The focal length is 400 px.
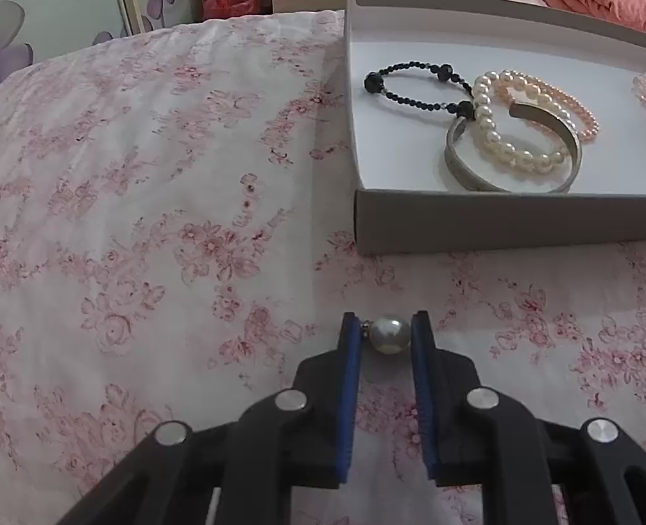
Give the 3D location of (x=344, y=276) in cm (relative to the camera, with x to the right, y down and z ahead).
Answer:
(0.8, 0.5, 14.5)

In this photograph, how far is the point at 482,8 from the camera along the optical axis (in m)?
0.233

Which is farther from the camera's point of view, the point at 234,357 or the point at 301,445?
the point at 234,357

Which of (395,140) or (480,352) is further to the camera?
(395,140)

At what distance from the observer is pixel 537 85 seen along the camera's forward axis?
0.205 meters

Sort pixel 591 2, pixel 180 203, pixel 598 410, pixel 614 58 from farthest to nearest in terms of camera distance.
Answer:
pixel 591 2, pixel 614 58, pixel 180 203, pixel 598 410

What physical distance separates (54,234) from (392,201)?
0.167 m

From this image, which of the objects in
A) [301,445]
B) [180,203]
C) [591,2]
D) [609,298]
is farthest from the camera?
[591,2]

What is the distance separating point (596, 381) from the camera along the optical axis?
111 millimetres

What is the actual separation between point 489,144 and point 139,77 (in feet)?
0.801

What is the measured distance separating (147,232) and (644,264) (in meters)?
0.224

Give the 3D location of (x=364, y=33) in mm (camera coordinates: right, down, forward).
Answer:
(25, -163, 246)

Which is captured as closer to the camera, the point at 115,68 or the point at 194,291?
the point at 194,291

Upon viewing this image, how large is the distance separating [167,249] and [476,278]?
12.5 centimetres

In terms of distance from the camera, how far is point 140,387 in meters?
0.125

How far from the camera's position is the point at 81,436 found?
0.114m

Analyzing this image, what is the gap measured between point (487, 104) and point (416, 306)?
0.120 metres

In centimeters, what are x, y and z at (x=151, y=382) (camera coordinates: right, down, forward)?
(-6.2, 4.3, 12.6)

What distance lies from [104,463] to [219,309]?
0.242 feet

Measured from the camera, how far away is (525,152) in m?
0.162

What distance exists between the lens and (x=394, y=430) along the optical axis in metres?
0.113

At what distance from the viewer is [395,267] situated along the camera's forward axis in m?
0.145

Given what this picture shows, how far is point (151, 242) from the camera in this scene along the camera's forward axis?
159 millimetres
